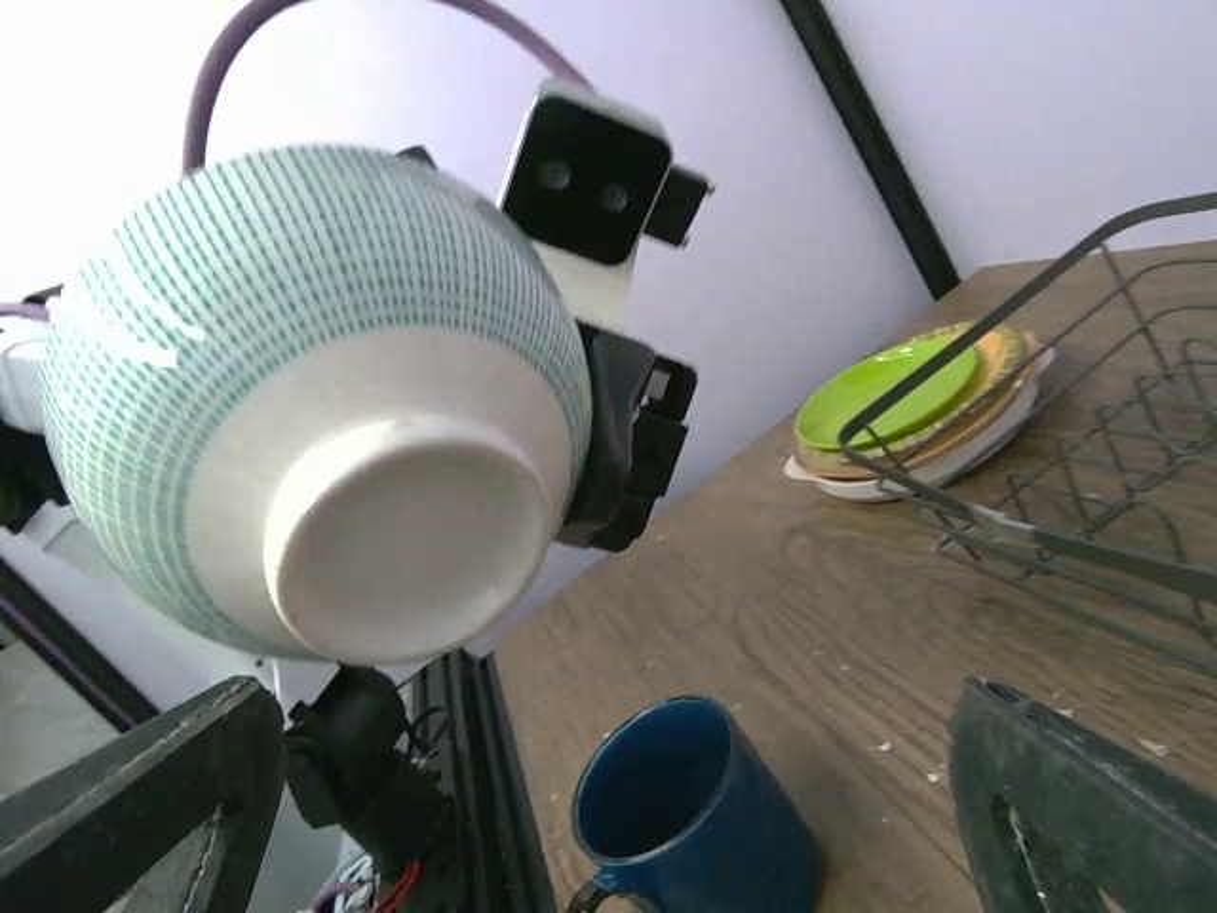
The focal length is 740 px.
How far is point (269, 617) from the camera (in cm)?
12.9
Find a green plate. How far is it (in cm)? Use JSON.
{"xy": [856, 388], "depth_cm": 65.5}
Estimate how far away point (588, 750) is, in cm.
52.8
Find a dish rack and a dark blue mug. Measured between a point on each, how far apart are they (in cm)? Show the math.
Dish rack: at (1092, 514), depth ≈ 43.0 cm
Dark blue mug: at (736, 841), depth ≈ 30.8 cm
Offset across the image ≈ 26.3 cm
Depth offset = 43.0 - 30.8 = 12.2 cm
Total distance = √(offset across the image² + depth offset²) = √(26.3² + 12.2²) = 29.0 cm
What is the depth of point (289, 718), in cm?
47.3
